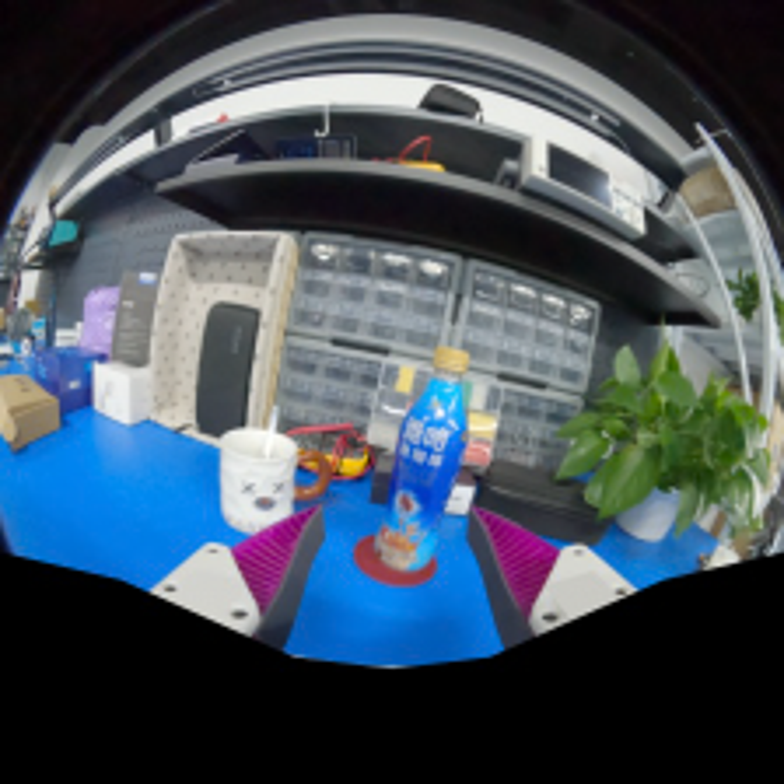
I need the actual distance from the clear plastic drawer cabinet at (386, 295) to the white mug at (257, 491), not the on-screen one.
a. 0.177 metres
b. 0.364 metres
b
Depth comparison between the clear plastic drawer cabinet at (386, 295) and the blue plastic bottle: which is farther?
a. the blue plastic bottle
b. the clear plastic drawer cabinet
b
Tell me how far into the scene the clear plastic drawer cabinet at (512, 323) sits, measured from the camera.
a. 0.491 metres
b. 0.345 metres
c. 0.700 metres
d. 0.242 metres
a
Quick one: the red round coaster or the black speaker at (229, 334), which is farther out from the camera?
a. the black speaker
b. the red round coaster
a
